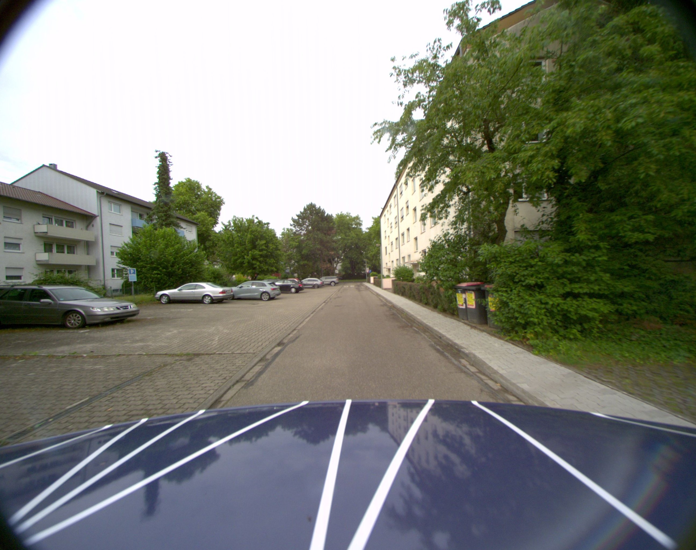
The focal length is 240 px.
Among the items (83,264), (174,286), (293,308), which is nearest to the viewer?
(293,308)

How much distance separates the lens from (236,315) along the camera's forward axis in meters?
11.7

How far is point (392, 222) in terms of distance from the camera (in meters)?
34.6

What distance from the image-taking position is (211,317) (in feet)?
35.7

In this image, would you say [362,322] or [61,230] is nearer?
[362,322]

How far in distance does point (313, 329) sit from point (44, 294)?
9134 mm

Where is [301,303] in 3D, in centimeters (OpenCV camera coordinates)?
(-309, 166, 1570)

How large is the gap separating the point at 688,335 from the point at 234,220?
36.5 m

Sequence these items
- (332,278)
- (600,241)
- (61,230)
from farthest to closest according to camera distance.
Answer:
(332,278)
(61,230)
(600,241)

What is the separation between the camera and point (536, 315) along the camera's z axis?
434cm

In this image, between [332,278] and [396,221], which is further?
[332,278]

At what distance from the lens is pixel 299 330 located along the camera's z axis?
786 centimetres

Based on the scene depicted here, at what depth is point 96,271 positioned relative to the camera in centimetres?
2881

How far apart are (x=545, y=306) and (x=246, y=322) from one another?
935 centimetres

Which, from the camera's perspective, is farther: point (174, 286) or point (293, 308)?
point (174, 286)

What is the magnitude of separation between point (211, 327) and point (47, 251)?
3117 cm

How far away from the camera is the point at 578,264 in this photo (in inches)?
164

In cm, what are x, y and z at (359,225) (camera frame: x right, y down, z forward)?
(298, -1572, 7360)

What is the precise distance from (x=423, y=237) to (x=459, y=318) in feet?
45.4

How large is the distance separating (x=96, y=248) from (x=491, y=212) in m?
40.5

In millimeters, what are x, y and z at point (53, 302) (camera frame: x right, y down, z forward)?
(-11584, 975, 9584)

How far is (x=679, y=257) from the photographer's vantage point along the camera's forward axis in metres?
6.02

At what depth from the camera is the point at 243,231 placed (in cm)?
3208
